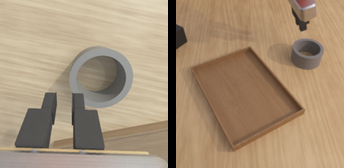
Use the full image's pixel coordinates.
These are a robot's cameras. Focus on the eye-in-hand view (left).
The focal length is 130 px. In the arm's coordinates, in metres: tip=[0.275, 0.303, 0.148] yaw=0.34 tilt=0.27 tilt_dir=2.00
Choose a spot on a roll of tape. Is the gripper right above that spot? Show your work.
Roll of tape: pixel (112, 90)
Spot straight below the gripper: (68, 77)
Gap right in the picture ≈ 0.079 m
Gap up in the picture ≈ -0.016 m
Picture right, in the arm's axes = (cos(yaw), sin(yaw)) = (cos(0.34), sin(0.34)) = (0.943, 0.333)
Picture up, in the arm's axes = (-sin(yaw), cos(yaw)) = (-0.333, 0.943)
Move = gap right · picture right + gap up · picture up = 0.079 · (0.943, 0.333) + (-0.016) · (-0.333, 0.943) = (0.080, 0.011) m
Target = tip + move = (0.275, 0.303) + (0.080, 0.011) = (0.355, 0.314) m
Distance to move = √(0.080² + 0.011²) = 0.081 m
Lined up (within 0.02 m)? 0.081 ≥ 0.02, so no
